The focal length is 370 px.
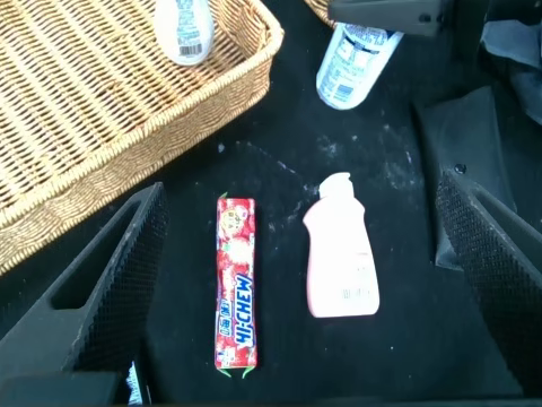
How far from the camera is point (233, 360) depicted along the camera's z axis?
10.14 inches

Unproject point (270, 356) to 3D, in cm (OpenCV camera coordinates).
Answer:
(0.0, 11.6, 27.7)

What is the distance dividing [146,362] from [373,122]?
285 mm

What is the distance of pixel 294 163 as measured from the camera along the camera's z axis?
0.33m

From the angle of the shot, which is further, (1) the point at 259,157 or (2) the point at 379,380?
(1) the point at 259,157

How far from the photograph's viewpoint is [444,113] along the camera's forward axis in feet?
1.12

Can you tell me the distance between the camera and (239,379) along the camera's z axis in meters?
0.27

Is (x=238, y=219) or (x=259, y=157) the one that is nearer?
(x=238, y=219)

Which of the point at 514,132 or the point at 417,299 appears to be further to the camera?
the point at 514,132

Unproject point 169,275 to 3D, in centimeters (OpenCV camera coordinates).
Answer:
(-7.8, 5.6, 28.4)

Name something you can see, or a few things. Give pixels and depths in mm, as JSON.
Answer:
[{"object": "pink bottle", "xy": [340, 260], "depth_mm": 278}, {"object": "red HI-CHEW stick", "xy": [237, 282], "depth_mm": 272}]

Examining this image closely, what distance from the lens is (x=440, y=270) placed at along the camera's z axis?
0.32 m

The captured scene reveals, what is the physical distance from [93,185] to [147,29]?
17.3cm

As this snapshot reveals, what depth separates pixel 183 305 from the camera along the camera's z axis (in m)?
0.28

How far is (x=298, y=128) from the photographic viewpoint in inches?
13.37

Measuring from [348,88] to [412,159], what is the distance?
94mm

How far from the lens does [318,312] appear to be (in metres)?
0.27

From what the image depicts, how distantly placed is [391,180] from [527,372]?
0.27 meters
